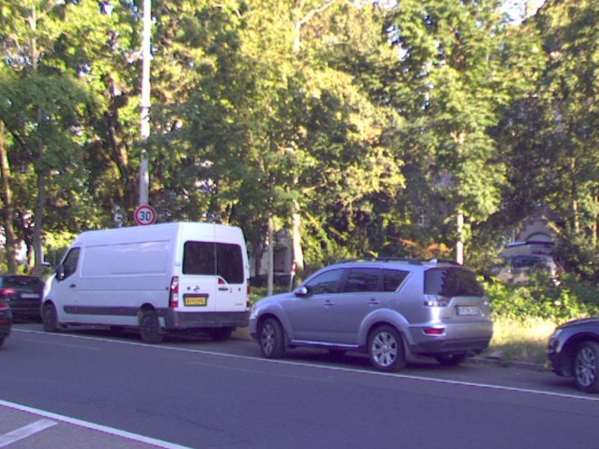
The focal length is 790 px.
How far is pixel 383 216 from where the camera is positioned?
24.6 m

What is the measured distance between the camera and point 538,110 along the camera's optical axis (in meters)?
20.5

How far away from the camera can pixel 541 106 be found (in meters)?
17.9

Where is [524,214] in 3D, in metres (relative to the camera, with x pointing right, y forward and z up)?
(6.62, 22.51, 0.30)

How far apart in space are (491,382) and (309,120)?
959cm

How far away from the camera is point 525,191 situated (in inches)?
829

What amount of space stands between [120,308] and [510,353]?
8.58m

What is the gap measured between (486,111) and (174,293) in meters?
7.04

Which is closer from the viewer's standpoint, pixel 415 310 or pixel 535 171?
pixel 415 310

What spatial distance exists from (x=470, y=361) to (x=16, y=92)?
1691cm

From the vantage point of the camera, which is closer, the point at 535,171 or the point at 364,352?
the point at 364,352

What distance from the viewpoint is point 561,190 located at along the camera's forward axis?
825 inches

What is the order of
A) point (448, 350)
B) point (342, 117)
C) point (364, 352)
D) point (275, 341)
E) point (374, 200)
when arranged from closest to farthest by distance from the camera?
point (448, 350)
point (364, 352)
point (275, 341)
point (342, 117)
point (374, 200)

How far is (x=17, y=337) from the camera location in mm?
14134

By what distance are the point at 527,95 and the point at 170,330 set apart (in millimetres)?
8148

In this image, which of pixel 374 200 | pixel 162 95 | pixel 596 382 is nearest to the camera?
pixel 596 382

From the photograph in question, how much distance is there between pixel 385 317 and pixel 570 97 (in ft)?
29.1

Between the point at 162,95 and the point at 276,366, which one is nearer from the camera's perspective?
the point at 276,366

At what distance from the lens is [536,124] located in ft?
63.8

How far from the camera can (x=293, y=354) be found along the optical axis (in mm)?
13213

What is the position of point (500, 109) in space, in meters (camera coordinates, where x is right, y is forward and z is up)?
(3.75, 14.37, 2.08)

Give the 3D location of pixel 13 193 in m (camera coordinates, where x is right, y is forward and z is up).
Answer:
(-13.80, 40.02, 1.43)

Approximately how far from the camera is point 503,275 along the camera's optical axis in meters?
21.6
